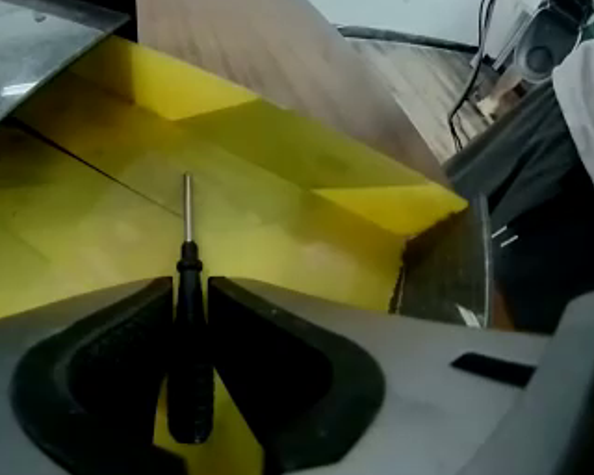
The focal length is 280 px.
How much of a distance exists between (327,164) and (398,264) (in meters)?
0.073

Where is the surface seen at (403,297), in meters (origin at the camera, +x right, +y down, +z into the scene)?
(0.059, 0.034, 0.169)

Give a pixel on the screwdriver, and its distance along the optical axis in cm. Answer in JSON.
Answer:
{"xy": [190, 299], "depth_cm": 10.8}

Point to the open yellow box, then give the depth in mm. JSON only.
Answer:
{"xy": [58, 212], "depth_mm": 103}

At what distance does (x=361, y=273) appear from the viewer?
0.163 m

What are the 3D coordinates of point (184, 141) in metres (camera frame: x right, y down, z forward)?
(-0.061, -0.052, 0.142)

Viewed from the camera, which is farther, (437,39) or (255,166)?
(437,39)

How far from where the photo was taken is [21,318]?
54 mm

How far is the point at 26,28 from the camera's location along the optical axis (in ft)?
0.201

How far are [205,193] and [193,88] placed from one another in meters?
0.055

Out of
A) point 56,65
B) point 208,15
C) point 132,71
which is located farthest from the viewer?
point 208,15

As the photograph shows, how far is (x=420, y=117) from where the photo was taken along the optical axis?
1709 millimetres

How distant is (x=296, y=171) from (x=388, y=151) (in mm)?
95

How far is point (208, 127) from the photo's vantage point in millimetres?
139

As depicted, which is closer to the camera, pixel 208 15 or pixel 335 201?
pixel 335 201

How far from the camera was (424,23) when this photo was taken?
203.7 cm

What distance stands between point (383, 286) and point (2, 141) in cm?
23.0

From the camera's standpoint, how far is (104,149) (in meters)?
0.121

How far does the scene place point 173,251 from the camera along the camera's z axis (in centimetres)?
12.4
